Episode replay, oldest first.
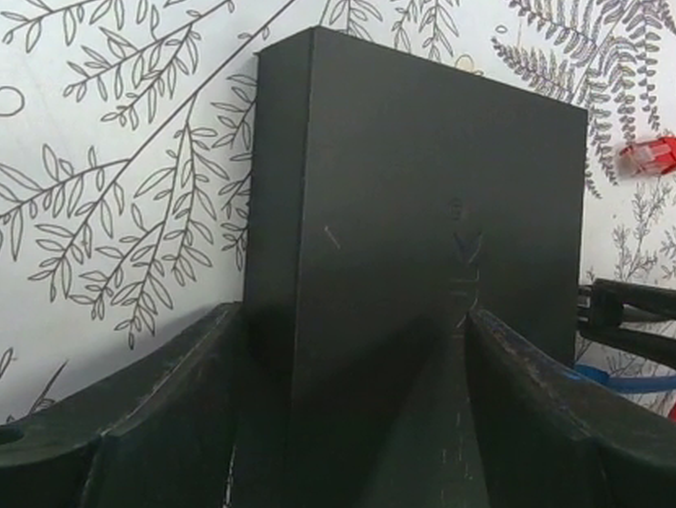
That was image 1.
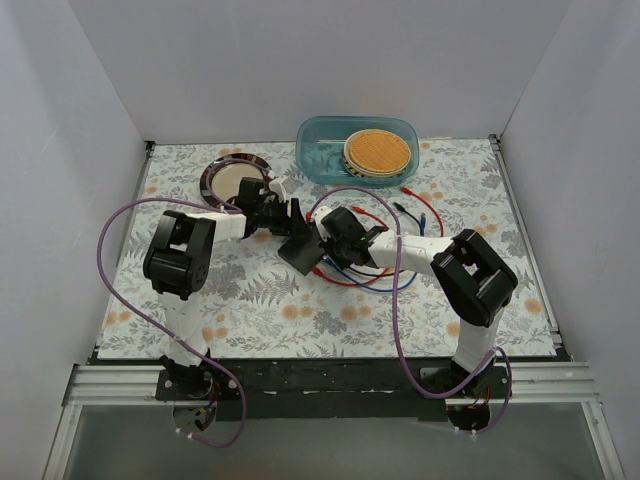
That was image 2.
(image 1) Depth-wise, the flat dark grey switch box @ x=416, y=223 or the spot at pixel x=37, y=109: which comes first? Pretty sure it's the spot at pixel x=37, y=109.
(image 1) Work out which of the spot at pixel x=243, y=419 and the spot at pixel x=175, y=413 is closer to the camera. The spot at pixel x=175, y=413, it seems.
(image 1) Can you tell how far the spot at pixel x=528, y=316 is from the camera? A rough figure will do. Around 178 millimeters.
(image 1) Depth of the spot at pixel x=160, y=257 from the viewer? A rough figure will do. Around 144 millimeters.
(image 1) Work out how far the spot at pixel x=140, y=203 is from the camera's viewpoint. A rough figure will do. 141 millimeters, roughly.
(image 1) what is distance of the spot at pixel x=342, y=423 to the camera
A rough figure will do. Estimated at 142 millimeters.
